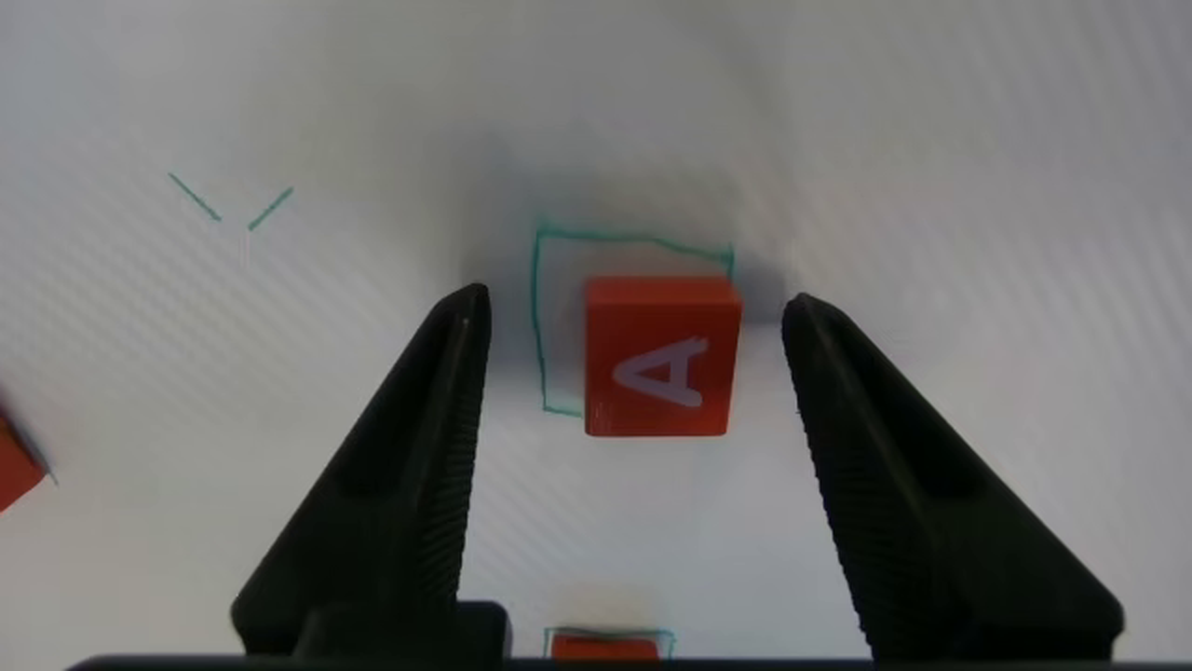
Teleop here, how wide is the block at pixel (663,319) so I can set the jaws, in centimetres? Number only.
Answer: 2.9
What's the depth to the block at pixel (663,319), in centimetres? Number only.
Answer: 11.2
